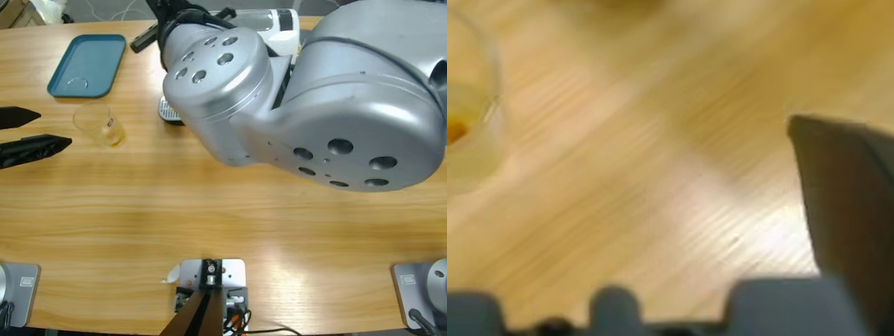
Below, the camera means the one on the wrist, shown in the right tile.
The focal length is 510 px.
closer to viewer point x=700, y=210 vs point x=816, y=163 ... point x=816, y=163
point x=638, y=113 depth value ... 0.31 metres
Euclidean distance point x=605, y=264 to point x=700, y=210 ... 0.06 metres
point x=615, y=68 depth ... 0.31 metres
depth at point x=697, y=63 ... 0.32 metres
Euclidean point x=638, y=113–point x=697, y=63 ... 0.05 metres
estimated depth of point x=740, y=167 ... 0.31 metres
point x=605, y=264 camera range ... 0.28 metres
